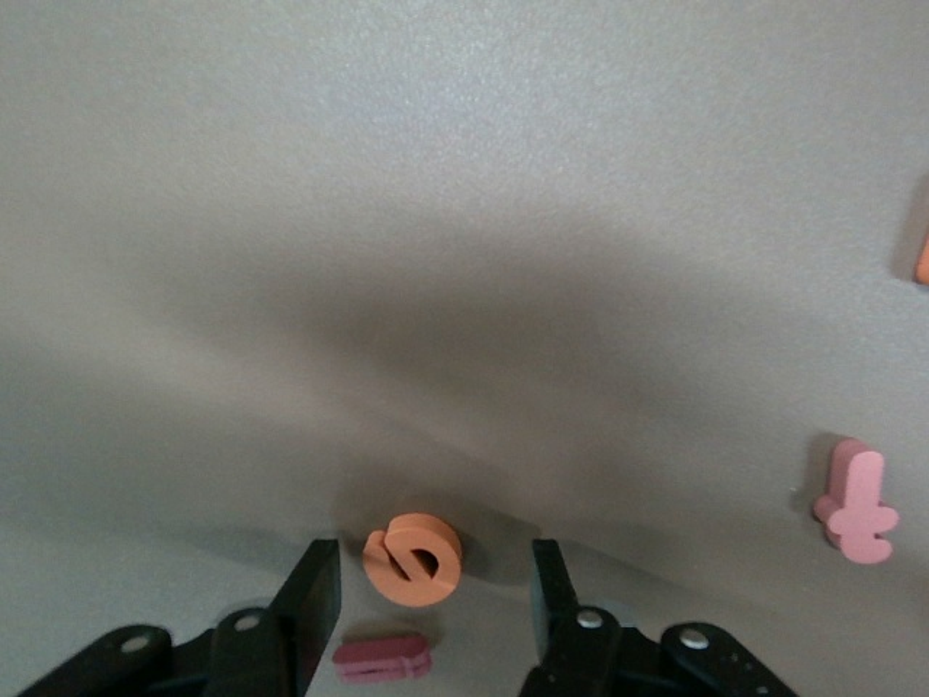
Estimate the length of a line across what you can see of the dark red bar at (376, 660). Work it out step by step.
Physical span ≈ 2.8 cm
Edges: (336, 666), (430, 653)
Span in the image = √((430 - 336)² + (666 - 653)²) = 95 px
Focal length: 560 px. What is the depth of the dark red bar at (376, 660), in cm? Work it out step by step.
Depth = focal length · physical span / span in the image = 560 · 2.8 / 95 = 16.5 cm
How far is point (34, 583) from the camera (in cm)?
16.5
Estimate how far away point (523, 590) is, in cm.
15.9
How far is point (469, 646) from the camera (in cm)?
16.6
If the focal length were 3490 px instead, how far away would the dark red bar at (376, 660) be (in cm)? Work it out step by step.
Depth = focal length · physical span / span in the image = 3490 · 2.8 / 95 = 102.9 cm
